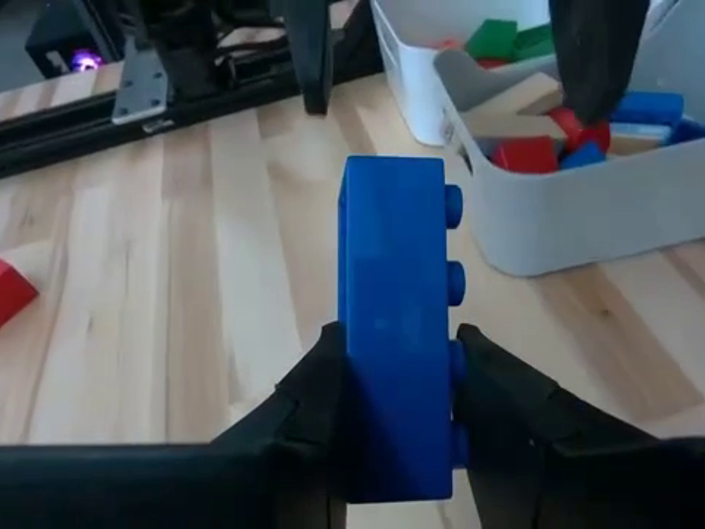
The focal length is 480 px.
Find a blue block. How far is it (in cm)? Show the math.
Pixel: (401, 285)
Opposite edges: (401, 157), (401, 500)
Apparent size = 500 - 157 = 343 px
Real size ~ 6.4 cm
Depth = focal length * real size / apparent size = 480 * 6.4 / 343 = 9.0 cm
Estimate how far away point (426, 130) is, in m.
0.357
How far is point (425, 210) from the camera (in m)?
0.092
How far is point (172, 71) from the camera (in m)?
0.418
